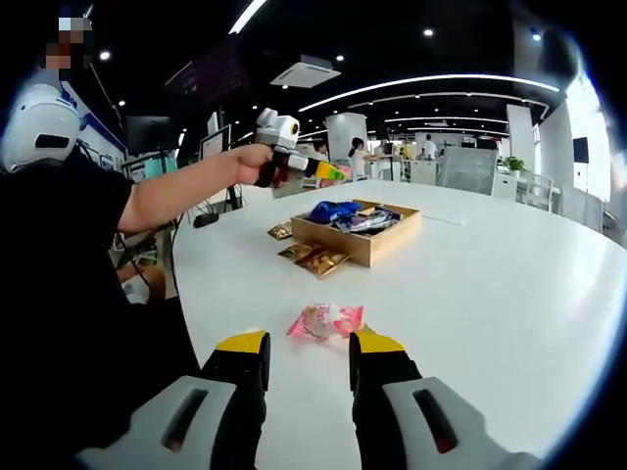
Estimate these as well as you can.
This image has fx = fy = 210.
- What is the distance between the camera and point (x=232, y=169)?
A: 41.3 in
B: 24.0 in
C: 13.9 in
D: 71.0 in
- C
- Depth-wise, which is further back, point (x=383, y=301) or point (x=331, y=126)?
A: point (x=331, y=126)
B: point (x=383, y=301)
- A
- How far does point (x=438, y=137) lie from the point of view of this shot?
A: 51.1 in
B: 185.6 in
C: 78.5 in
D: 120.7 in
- B
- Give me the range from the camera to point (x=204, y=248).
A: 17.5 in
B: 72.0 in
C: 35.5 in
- A
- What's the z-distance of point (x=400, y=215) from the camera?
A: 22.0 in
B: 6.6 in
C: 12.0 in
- C
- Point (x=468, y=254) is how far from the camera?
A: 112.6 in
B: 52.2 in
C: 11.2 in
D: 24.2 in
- C
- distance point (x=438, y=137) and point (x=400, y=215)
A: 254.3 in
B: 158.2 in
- A
